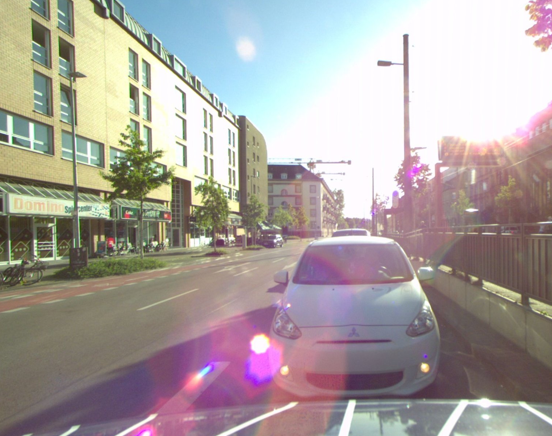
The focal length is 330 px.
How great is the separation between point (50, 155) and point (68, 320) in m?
17.8

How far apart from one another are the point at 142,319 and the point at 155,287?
5002 mm

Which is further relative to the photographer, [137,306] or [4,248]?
[4,248]

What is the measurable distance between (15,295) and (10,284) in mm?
1777

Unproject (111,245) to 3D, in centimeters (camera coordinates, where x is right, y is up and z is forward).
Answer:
(-1158, -212, 2838)

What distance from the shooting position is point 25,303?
11013 millimetres

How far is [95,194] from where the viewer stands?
26.6 metres

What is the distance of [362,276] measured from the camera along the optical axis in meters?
5.36

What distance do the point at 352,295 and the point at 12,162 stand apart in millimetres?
22329

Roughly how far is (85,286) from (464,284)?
45.4ft

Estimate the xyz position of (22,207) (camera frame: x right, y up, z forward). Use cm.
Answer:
(-1226, 42, 2049)

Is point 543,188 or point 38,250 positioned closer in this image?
point 38,250

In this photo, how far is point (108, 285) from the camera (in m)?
14.2

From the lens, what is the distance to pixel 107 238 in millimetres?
28081

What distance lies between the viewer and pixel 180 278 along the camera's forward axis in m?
15.1

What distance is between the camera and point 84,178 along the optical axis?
2503 cm

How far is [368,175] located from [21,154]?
3315cm

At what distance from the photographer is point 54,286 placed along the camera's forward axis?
581 inches

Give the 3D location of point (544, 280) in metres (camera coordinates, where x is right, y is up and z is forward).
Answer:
(2.80, -0.64, 2.87)

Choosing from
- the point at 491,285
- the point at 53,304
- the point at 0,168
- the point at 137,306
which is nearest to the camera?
the point at 491,285

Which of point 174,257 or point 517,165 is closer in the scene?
point 174,257

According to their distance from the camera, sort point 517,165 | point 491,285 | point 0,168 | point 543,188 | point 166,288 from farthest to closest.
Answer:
point 517,165, point 543,188, point 0,168, point 166,288, point 491,285

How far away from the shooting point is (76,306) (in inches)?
391
